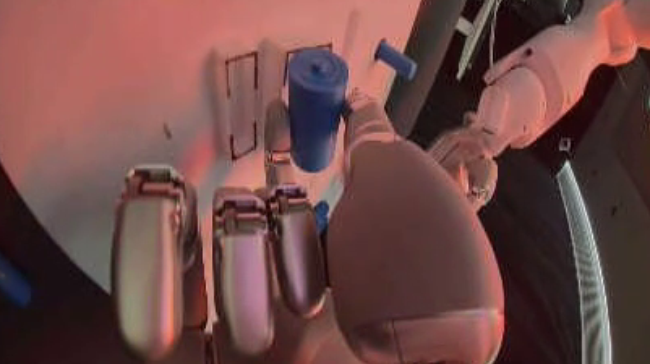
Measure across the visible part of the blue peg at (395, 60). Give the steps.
True size ≈ 4.4 cm
Edge pixels: (378, 47), (414, 74)
Apparent size = √((414 − 378)² + (74 − 47)²) = 45 px
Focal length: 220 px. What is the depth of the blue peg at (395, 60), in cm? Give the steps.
Depth = focal length × true size / apparent size = 220 × 4.4 / 45 = 21.5 cm
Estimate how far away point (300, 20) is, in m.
0.130
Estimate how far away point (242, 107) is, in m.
0.118
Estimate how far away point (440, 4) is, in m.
0.323
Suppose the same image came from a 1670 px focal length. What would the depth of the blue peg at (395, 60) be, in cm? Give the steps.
Depth = focal length × true size / apparent size = 1670 × 4.4 / 45 = 163.3 cm
